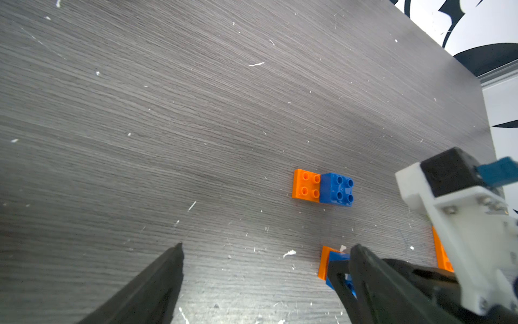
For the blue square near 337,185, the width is 36 mm.
